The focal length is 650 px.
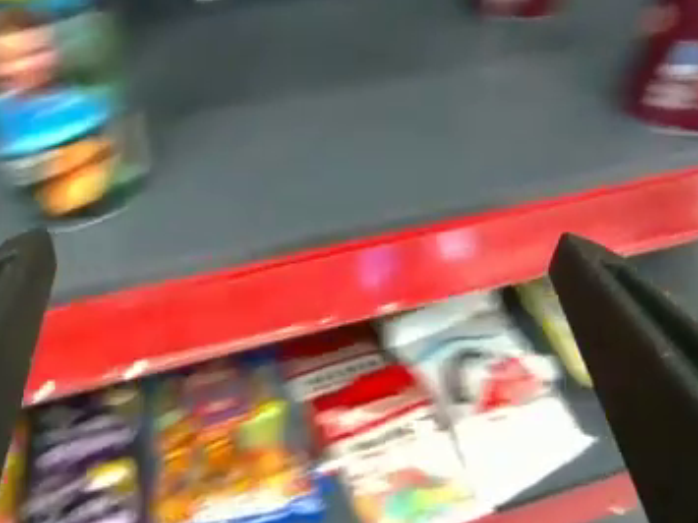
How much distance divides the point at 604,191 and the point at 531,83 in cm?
11.6

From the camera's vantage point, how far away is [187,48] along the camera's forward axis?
474 mm

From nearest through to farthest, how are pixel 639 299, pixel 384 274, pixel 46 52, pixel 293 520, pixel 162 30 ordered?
1. pixel 639 299
2. pixel 46 52
3. pixel 384 274
4. pixel 162 30
5. pixel 293 520

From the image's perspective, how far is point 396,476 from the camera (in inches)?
25.50

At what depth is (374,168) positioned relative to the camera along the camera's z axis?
1.163ft

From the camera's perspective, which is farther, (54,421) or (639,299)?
(54,421)

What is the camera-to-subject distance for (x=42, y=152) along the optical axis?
0.282m

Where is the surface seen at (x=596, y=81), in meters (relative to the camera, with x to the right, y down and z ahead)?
(0.154, -0.113, 0.435)

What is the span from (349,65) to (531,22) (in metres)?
0.153

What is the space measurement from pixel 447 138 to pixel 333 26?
0.589ft

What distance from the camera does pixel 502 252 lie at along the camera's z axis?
1.111 feet

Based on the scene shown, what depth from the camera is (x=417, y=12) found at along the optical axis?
52.5 cm

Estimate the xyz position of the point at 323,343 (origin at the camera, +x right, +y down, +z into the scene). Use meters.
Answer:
(-0.031, 0.097, 0.762)

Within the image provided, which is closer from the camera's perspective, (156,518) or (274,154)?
(274,154)

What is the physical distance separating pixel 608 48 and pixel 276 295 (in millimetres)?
315

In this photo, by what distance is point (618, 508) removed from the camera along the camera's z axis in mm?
718

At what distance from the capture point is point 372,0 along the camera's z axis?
21.33 inches

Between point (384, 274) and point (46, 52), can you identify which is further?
point (384, 274)

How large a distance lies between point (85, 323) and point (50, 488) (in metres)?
0.433

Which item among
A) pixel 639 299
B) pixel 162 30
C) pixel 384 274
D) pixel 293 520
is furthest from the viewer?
pixel 293 520

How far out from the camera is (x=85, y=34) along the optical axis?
260 millimetres

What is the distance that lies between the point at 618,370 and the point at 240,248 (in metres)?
0.207

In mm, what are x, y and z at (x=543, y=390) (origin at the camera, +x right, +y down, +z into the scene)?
(210, 142, 738)
